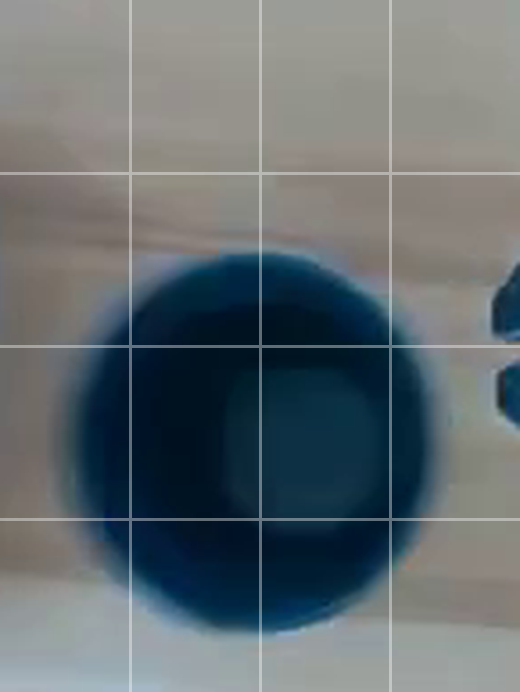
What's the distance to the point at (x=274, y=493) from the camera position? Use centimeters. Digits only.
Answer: 37.3
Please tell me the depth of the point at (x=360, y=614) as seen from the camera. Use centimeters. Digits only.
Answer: 36.5
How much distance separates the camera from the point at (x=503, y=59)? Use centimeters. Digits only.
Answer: 37.8
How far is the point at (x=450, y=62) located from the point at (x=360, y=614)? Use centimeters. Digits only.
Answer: 18.0
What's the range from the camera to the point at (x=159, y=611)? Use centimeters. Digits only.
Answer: 37.3
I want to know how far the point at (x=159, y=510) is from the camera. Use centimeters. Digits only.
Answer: 37.4
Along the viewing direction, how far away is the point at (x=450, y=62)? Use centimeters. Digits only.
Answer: 38.1
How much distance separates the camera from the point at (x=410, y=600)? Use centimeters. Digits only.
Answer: 36.3
